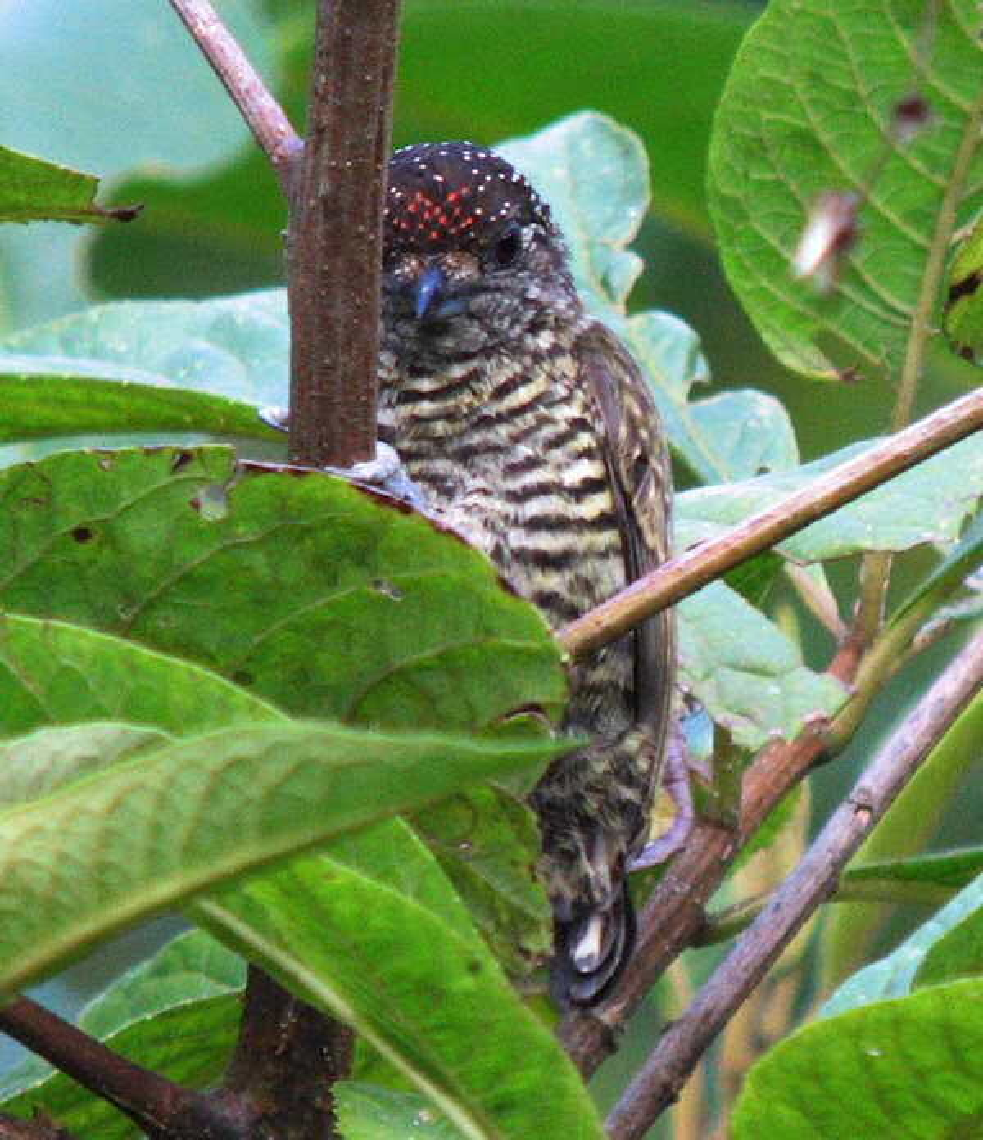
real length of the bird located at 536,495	9.0 cm.
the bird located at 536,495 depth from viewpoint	32.0 cm.
